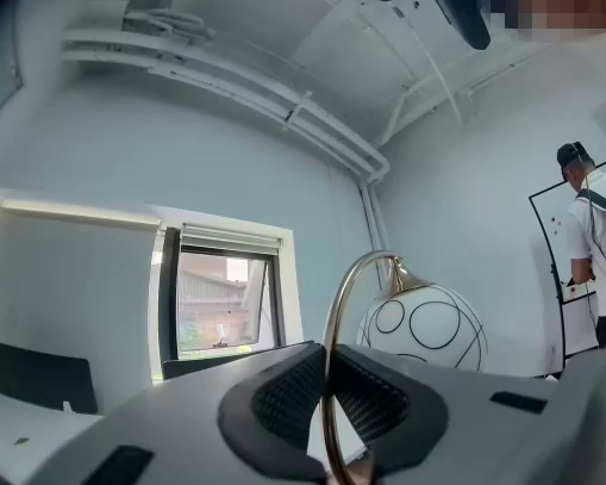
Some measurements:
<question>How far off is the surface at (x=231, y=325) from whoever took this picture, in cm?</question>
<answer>~114.7 centimeters</answer>
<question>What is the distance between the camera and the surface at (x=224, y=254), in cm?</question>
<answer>~126.1 centimeters</answer>
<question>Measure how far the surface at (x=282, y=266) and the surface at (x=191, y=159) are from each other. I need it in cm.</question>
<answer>~96.8 centimeters</answer>
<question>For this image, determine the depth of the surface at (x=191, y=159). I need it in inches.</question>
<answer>~41.0 inches</answer>
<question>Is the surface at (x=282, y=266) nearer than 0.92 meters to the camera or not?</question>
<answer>nope</answer>
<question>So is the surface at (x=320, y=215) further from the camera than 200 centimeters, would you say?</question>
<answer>nope</answer>
